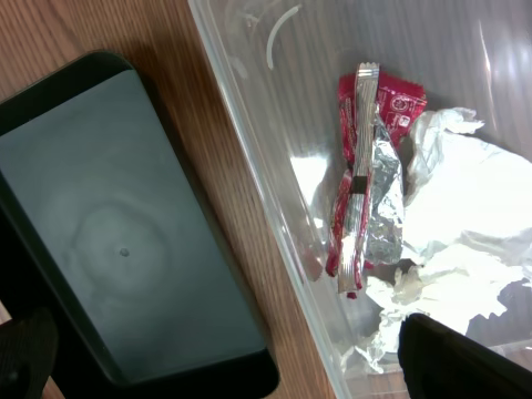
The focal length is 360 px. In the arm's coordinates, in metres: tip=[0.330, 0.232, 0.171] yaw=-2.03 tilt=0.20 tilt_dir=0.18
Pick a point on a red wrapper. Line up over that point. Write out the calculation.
Red wrapper: pixel (401, 101)
Where the gripper would land: (256, 177)
Gap right in the picture ≈ 0.080 m
Gap up in the picture ≈ 0.055 m
Picture right, in the arm's axes = (cos(yaw), sin(yaw)) = (cos(-2.03), sin(-2.03)) = (-0.443, -0.896)
Picture up, in the arm's axes = (-sin(yaw), cos(yaw)) = (0.896, -0.443)
Move = gap right * picture right + gap up * picture up = 0.080 * (-0.443, -0.896) + 0.055 * (0.896, -0.443) = (0.014, -0.096) m
Target = tip + move = (0.330, 0.232) + (0.014, -0.096) = (0.344, 0.136) m
Length of the move = sqrt(0.014^2 + (-0.096)^2) = 0.097 m
Lined up to begin with (within 0.02 m)? 0.097 >= 0.02, so no
